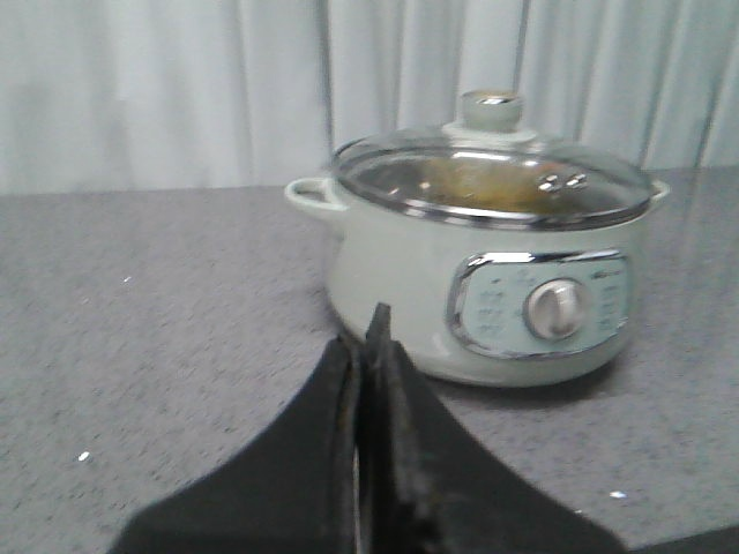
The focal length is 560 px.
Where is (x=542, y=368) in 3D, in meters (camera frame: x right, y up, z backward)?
(0.112, -0.076, -0.370)

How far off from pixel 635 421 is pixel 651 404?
0.025 meters

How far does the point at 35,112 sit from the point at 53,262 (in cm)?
24.8

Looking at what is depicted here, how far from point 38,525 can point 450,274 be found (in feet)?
0.857

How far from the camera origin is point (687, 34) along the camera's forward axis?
35.23 inches

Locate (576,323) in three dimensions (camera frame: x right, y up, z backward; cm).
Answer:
(12.5, -4.4, -34.4)

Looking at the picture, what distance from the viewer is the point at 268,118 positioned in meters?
0.785

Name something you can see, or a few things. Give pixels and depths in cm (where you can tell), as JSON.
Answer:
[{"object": "glass lid", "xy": [491, 173]}, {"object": "pale knob", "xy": [491, 111], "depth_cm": 40.7}, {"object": "pot", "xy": [486, 290], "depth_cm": 34.3}]

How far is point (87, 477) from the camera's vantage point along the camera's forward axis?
1.065ft

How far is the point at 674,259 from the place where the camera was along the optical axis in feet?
2.037

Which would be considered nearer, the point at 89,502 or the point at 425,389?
the point at 425,389

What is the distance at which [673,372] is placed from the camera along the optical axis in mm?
429

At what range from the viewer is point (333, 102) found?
0.795 metres

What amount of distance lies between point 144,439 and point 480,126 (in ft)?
1.012

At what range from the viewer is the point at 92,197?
29.48 inches

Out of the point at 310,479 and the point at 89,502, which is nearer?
the point at 310,479

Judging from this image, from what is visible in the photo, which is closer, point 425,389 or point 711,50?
point 425,389

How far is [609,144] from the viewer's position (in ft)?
3.120
